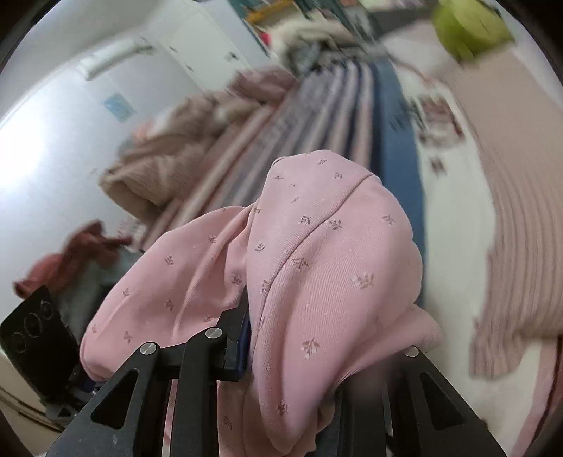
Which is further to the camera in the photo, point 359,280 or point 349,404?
point 359,280

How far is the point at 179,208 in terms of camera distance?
2.139 feet

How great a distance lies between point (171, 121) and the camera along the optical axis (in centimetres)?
89.6

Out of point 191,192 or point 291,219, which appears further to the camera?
point 191,192

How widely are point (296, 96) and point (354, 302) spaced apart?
0.967 meters

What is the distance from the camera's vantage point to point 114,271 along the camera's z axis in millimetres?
329

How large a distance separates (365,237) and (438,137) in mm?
370

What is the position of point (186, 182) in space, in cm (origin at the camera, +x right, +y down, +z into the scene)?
(-33.2, -20.8, 73.1)

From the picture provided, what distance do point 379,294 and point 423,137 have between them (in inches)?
15.21

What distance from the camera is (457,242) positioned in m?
0.184

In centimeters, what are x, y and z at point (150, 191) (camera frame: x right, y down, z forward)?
(-43.3, -16.7, 64.4)

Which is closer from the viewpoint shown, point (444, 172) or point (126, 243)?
point (444, 172)

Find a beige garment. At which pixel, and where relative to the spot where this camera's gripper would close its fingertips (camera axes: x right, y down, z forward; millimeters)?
(165, 165), offset (-403, -304, 552)

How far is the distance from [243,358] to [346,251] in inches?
2.26

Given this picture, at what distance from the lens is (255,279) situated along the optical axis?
9.3 cm

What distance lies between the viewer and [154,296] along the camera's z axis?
4.29 inches

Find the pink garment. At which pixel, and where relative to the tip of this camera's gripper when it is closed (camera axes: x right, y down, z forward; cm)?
(317, 264), offset (1.5, -2.7, -4.6)

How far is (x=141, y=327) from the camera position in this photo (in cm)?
10.0

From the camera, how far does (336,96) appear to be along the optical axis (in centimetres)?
59.2

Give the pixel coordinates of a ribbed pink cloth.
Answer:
(510,246)
